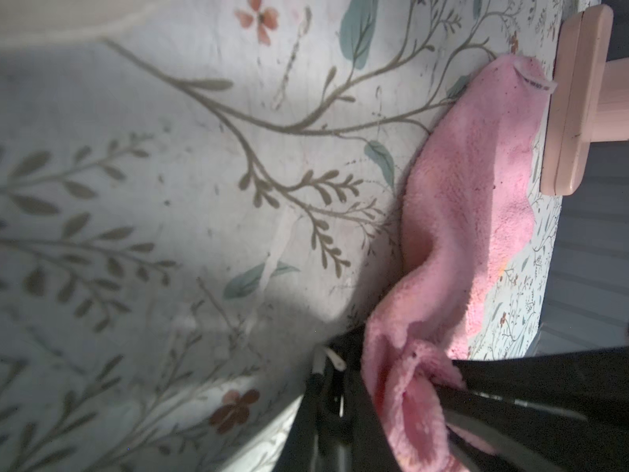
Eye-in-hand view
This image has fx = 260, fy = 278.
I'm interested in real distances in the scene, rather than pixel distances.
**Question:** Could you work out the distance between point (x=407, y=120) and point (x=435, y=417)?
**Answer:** 10.8 cm

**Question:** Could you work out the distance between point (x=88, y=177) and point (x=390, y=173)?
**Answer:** 9.6 cm

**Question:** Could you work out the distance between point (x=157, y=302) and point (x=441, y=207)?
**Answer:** 11.0 cm

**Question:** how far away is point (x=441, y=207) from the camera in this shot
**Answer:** 11.6 cm

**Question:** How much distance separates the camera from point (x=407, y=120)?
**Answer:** 11.2 cm

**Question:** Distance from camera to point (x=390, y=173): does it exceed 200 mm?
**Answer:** No

